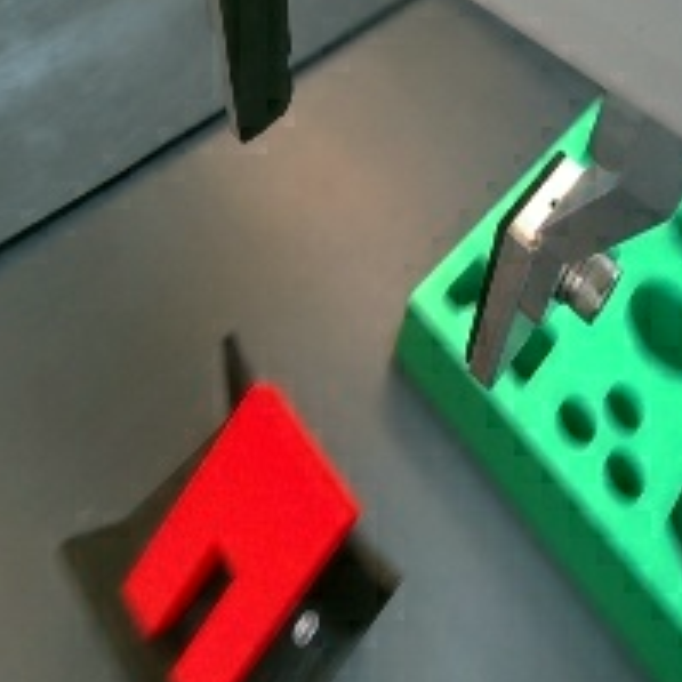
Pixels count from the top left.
Taking depth into account, what's the distance between the spot at pixel column 484, row 121 and the spot at pixel column 553, row 138, in centimetres? A rough figure will do. Answer: 6
So how far away from us is the spot at pixel column 502, row 83 in this picture, in centimetres? A rough figure will do. Answer: 49
What's the distance from my viewpoint to the spot at pixel column 646, row 166, in centimetres? A rough figure will do. Answer: 9
Tell me the distance from the viewpoint to the spot at pixel column 255, row 392. (Unit: centimetres) A rough figure will do. Answer: 25
For this image, is the spot at pixel column 553, row 138 less than 100 cm away from the camera? Return a boolean. Answer: true
Does the camera see the spot at pixel column 484, row 121 at a greater distance than the spot at pixel column 183, row 666? Return a boolean. Answer: true
Give me the range from the camera to the spot at pixel column 495, row 608. (Unit: centimetres) A rough figure will do. Answer: 30
